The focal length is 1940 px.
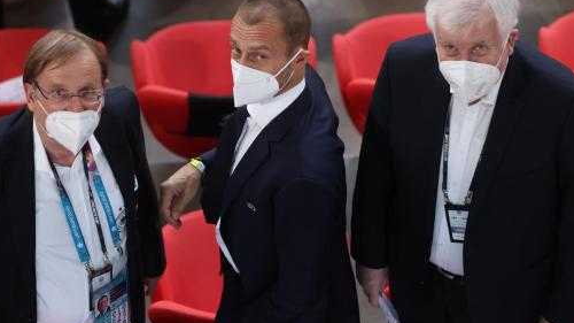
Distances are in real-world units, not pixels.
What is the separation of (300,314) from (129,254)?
0.63 metres

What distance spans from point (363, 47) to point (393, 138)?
377 centimetres

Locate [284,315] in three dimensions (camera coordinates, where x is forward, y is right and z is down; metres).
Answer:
(4.63, -0.01, 0.37)

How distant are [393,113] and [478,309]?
583 mm

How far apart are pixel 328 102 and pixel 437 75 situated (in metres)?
0.28

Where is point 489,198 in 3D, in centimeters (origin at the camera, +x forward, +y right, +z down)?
(472, 49, 9)

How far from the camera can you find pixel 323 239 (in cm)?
443

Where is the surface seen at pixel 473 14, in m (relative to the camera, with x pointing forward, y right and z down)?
(4.40, 0.42, -0.33)

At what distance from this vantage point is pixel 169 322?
5541mm

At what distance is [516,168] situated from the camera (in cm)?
463

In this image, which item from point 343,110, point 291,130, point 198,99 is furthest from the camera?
point 343,110

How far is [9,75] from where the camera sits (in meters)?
8.86

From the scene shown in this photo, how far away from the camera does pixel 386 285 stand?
18.5ft

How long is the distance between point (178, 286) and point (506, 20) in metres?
1.98

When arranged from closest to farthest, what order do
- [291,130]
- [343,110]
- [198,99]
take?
[291,130], [198,99], [343,110]

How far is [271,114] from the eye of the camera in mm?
4606

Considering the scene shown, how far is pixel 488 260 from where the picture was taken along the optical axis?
16.0 feet

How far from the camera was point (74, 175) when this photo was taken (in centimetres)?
475

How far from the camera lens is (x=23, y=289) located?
15.7ft

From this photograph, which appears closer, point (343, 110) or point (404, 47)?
point (404, 47)

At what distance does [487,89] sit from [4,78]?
180 inches

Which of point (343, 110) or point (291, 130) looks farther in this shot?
point (343, 110)

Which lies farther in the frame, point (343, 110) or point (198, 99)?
point (343, 110)
